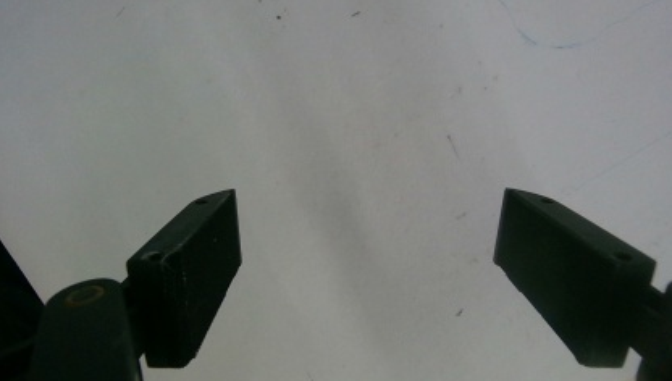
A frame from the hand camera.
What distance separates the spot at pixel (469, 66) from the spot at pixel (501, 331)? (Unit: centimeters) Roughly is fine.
15 centimeters
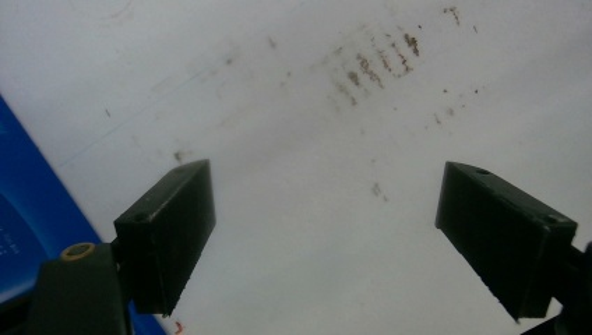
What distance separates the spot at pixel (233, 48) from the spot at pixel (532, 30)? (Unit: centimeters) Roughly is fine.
20 centimeters
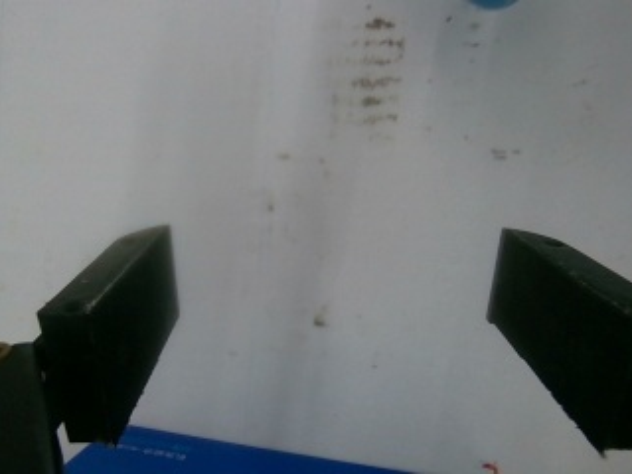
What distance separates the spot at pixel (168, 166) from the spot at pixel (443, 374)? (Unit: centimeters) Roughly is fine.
21 centimeters
